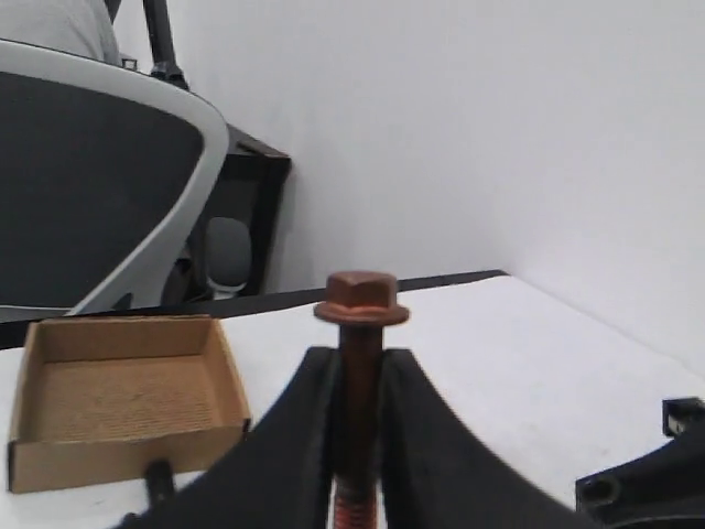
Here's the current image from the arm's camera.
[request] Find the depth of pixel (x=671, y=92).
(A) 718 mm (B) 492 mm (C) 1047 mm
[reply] A
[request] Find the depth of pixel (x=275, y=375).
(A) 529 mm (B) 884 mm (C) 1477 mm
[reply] A
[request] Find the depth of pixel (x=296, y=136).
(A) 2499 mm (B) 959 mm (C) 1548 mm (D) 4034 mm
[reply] C
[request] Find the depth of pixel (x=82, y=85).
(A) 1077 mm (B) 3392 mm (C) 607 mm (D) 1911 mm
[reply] C
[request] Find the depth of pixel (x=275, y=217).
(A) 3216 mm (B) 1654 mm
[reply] B
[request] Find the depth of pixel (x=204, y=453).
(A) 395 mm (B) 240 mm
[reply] A
